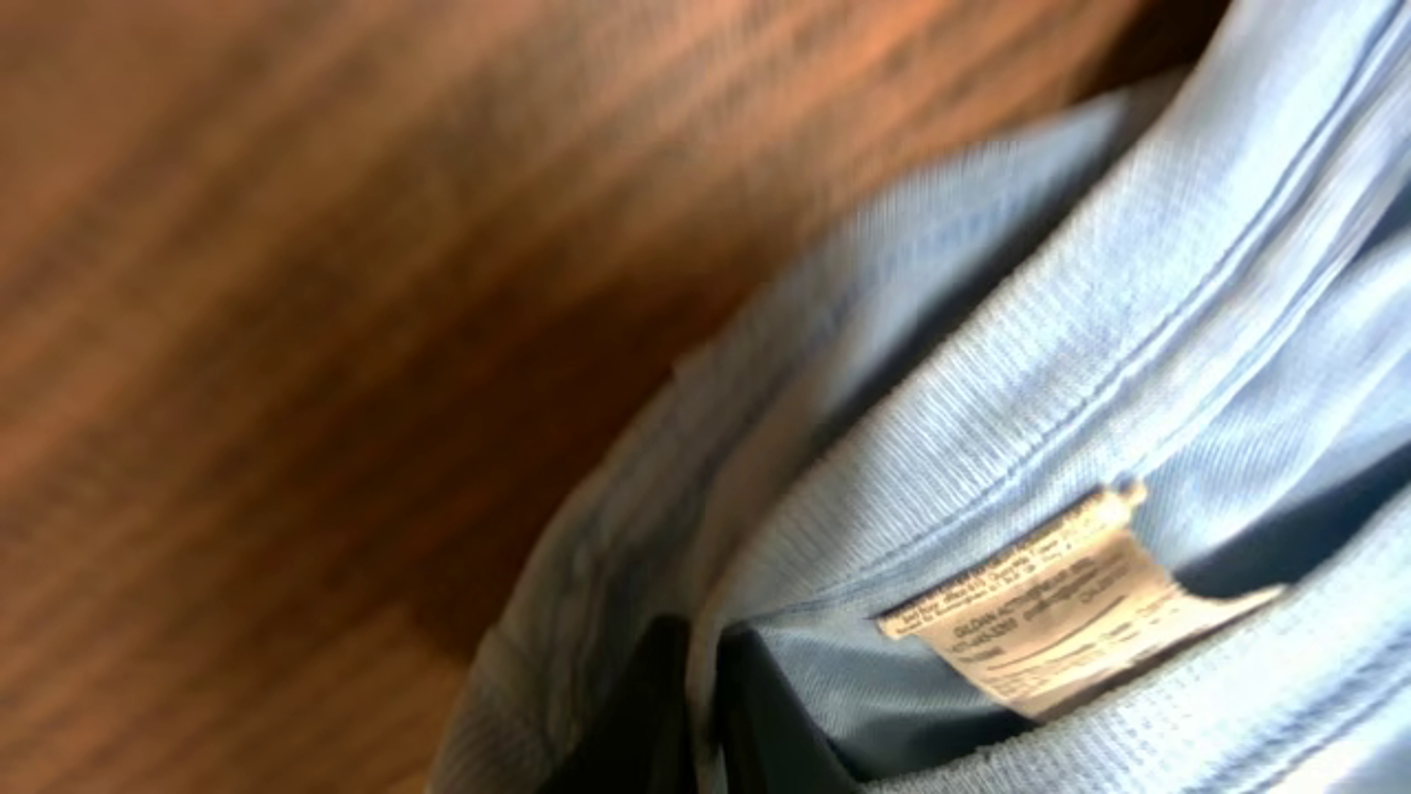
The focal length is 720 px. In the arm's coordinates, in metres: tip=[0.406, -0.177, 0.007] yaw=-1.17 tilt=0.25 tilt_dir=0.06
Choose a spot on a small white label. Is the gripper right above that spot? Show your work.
Small white label: pixel (1065, 614)
Going straight down, the gripper lands at: (698, 630)
Error right in the picture: about 0.055 m
Error up in the picture: about -0.001 m
Picture right, in the arm's axes = (cos(yaw), sin(yaw)) = (cos(-1.17), sin(-1.17)) = (0.390, -0.921)
Picture up, in the arm's axes = (-sin(yaw), cos(yaw)) = (0.921, 0.390)
Move = error right * picture right + error up * picture up = 0.055 * (0.390, -0.921) + (-0.001) * (0.921, 0.390) = (0.021, -0.051) m
Target = tip + move = (0.406, -0.177) + (0.021, -0.051) = (0.427, -0.228) m
Distance to move = sqrt(0.021^2 + (-0.051)^2) = 0.055 m
Lined up (within 0.02 m)? 0.055 >= 0.02, so no
